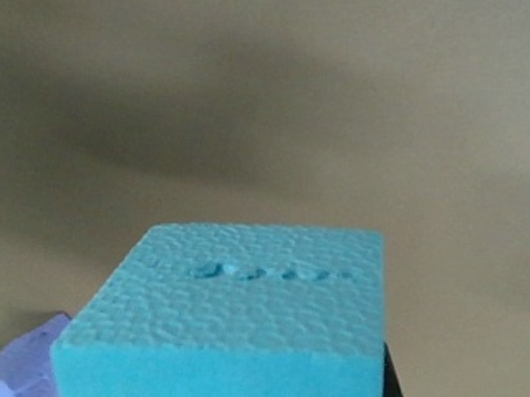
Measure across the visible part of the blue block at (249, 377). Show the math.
Physical size ≈ 5.7 cm
Opposite edges: (55, 377), (381, 377)
Size in the image = 381 − 55 = 326 px
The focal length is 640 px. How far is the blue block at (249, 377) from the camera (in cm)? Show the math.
Depth = focal length × physical size ÷ size in the image = 640 × 5.7 ÷ 326 = 11.2 cm
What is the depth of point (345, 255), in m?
0.144
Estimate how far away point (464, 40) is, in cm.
26.6
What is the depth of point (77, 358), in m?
0.109
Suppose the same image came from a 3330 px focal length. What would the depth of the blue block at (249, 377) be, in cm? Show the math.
Depth = focal length × physical size ÷ size in the image = 3330 × 5.7 ÷ 326 = 58.2 cm
